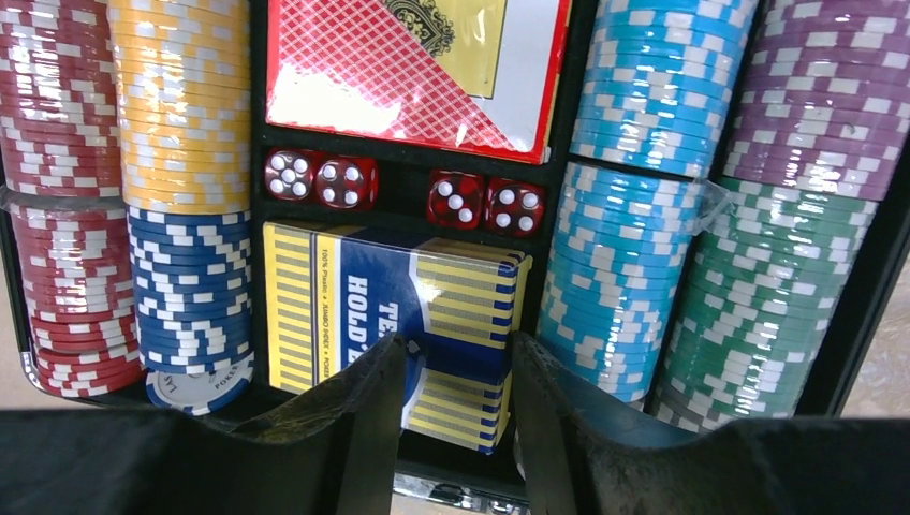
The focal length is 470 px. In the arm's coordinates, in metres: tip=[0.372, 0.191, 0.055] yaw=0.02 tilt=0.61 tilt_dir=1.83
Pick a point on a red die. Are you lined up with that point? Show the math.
Red die: at (456, 190)
Where the gripper would land if it went straight down: (457, 346)
Error right in the image ≈ -0.002 m
Error up in the image ≈ 0.048 m
Image right, in the arm's axes = (cos(yaw), sin(yaw)) = (cos(0.02), sin(0.02)) = (1.000, 0.020)
Image up, in the arm's axes = (-sin(yaw), cos(yaw)) = (-0.020, 1.000)
Move = error right × image right + error up × image up = -0.002 × (1.000, 0.020) + 0.048 × (-0.020, 1.000) = (-0.003, 0.048) m
Goal = tip + move = (0.372, 0.191) + (-0.003, 0.048) = (0.369, 0.239) m
Distance to move = √((-0.003)² + 0.048²) = 0.048 m
Lined up (within 0.02 m)? 0.048 ≥ 0.02, so no
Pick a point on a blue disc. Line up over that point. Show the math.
Blue disc: at (225, 238)
Where the gripper would land if it went straight down: (457, 346)
Error right in the image ≈ -0.078 m
Error up in the image ≈ 0.032 m
Image right, in the arm's axes = (cos(yaw), sin(yaw)) = (cos(0.02), sin(0.02)) = (1.000, 0.020)
Image up, in the arm's axes = (-sin(yaw), cos(yaw)) = (-0.020, 1.000)
Move = error right × image right + error up × image up = -0.078 × (1.000, 0.020) + 0.032 × (-0.020, 1.000) = (-0.079, 0.030) m
Goal = tip + move = (0.372, 0.191) + (-0.079, 0.030) = (0.293, 0.221) m
Distance to move = √((-0.079)² + 0.030²) = 0.085 m
Lined up already (within 0.02 m)? 0.085 ≥ 0.02, so no
